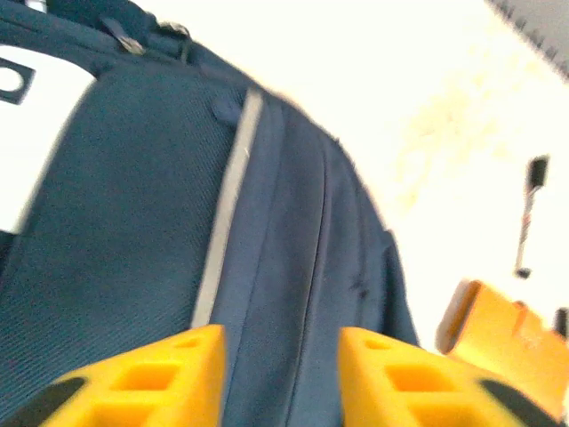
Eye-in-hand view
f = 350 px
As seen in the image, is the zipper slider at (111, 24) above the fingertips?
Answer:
yes
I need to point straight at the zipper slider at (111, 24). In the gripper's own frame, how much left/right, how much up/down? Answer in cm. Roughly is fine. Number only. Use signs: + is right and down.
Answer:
(-12, -9)
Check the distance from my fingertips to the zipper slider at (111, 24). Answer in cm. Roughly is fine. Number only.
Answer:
25
